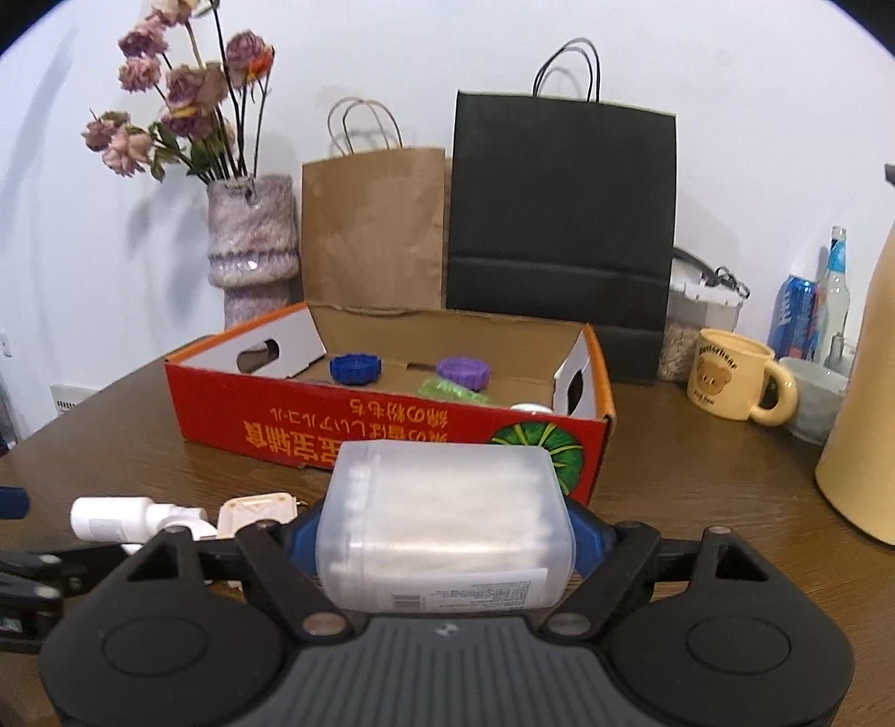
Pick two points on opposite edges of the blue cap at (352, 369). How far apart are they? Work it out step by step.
Actual size ≈ 5.4 cm
Edges: (329, 369), (381, 369)
Size in the image = 381 − 329 = 52 px
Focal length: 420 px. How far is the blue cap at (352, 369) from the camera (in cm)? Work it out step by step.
Depth = focal length × actual size / size in the image = 420 × 5.4 / 52 = 43.6 cm
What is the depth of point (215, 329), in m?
0.657
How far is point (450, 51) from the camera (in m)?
0.424
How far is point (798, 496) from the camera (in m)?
0.247
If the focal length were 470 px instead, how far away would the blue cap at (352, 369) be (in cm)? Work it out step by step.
Depth = focal length × actual size / size in the image = 470 × 5.4 / 52 = 48.8 cm
